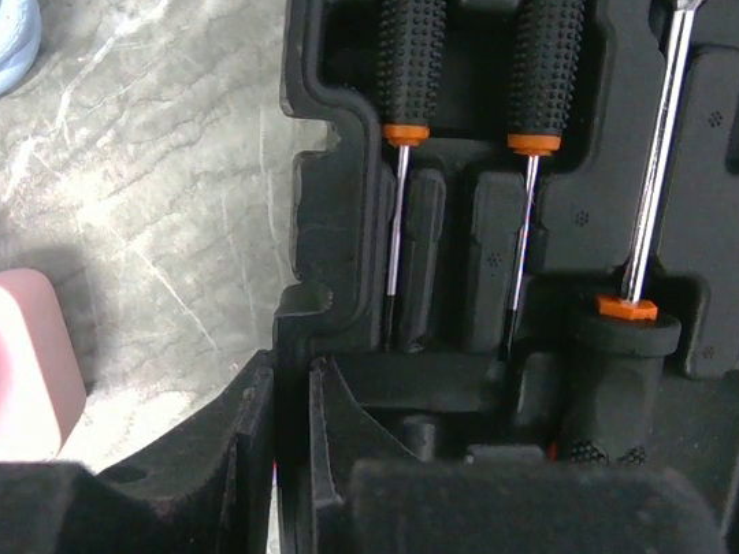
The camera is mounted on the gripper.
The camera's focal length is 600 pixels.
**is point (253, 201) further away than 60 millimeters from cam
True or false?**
true

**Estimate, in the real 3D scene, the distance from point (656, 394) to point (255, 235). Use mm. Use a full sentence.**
The straight-line distance between point (656, 394) and point (255, 235) is 107 millimeters.

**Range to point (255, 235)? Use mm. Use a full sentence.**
The estimated depth of point (255, 235) from the camera is 152 millimeters.

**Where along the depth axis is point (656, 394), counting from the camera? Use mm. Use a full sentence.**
Point (656, 394) sits 150 millimeters from the camera.

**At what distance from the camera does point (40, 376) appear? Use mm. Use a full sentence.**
The distance between the lens and point (40, 376) is 120 millimeters.

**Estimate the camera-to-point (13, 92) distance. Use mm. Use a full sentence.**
The camera is separated from point (13, 92) by 132 millimeters.

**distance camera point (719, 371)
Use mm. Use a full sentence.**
Seen from the camera, point (719, 371) lies at a depth of 153 millimeters.

